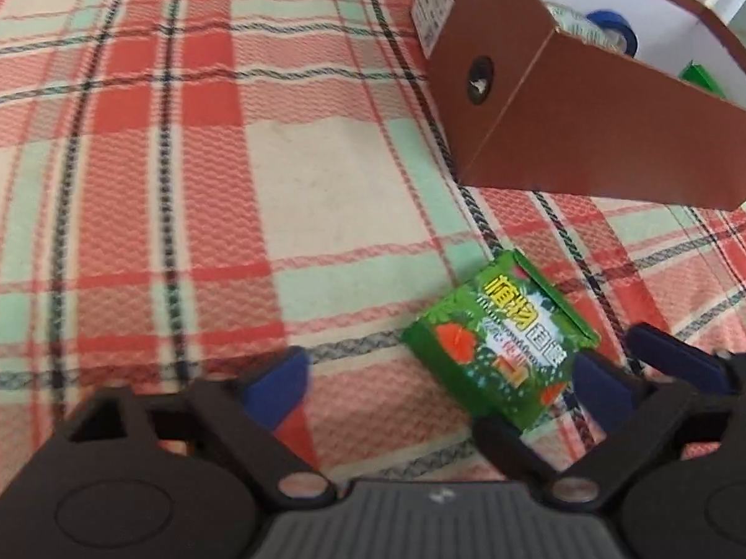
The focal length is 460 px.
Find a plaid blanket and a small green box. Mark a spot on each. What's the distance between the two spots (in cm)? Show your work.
Plaid blanket: pixel (202, 158), depth: about 19.3 cm
Small green box: pixel (502, 339), depth: about 17.4 cm
Gap across the image: about 15.4 cm
Depth gap = 19.3 - 17.4 = 1.9 cm
Straight-line distance = sqrt(gap across the image^2 + depth gap^2) = sqrt(15.4^2 + 1.9^2) = 15.5 cm
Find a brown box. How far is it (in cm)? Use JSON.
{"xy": [570, 116], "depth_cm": 21.0}
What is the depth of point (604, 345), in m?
0.215
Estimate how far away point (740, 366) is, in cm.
16.6
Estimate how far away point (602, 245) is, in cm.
25.8
